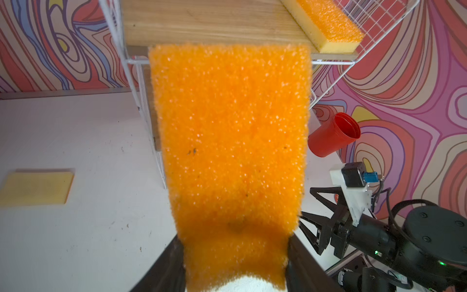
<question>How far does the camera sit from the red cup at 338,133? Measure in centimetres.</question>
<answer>About 56.5cm</answer>
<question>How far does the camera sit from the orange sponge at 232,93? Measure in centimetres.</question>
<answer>About 6.5cm</answer>
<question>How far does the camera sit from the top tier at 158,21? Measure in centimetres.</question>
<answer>About 14.7cm</answer>
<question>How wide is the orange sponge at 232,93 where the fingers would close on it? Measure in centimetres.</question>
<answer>About 6.1cm</answer>
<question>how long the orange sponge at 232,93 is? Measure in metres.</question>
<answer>About 0.098m</answer>
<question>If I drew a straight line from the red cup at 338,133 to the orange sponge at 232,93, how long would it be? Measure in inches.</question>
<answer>About 24.2in</answer>
